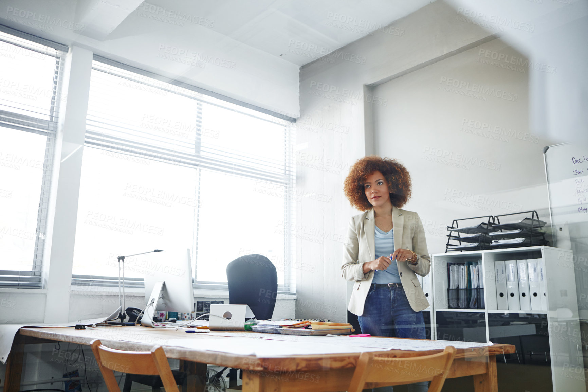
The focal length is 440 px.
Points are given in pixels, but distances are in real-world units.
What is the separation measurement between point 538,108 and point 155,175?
3.01m

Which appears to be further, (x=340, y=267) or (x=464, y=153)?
(x=340, y=267)

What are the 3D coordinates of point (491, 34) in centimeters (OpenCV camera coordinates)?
(151, -123, 336)

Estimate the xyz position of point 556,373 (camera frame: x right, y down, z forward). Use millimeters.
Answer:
(1465, 986, 2459)

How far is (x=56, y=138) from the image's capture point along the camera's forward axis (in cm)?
327

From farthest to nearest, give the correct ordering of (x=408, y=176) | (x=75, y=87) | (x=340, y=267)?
(x=340, y=267) → (x=75, y=87) → (x=408, y=176)

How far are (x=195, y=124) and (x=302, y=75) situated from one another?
1463 millimetres

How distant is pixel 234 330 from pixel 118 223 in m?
1.82

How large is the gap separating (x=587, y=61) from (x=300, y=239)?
290 centimetres

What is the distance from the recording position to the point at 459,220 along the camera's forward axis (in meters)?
3.34

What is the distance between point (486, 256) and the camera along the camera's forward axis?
111 inches

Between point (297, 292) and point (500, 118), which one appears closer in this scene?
point (500, 118)

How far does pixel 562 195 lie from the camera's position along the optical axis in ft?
9.08

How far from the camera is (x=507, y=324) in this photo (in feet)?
8.96

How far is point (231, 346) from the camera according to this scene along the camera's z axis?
1234 millimetres

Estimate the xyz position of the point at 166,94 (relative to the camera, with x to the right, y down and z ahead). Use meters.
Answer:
(-1.15, -0.91, 3.97)

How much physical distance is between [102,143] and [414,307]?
8.84ft

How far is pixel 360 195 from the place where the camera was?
2643mm

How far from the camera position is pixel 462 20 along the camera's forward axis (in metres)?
3.53

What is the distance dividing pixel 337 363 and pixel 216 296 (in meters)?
2.92

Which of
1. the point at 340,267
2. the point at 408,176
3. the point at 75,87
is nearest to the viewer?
the point at 408,176

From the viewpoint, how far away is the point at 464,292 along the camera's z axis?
2.96m
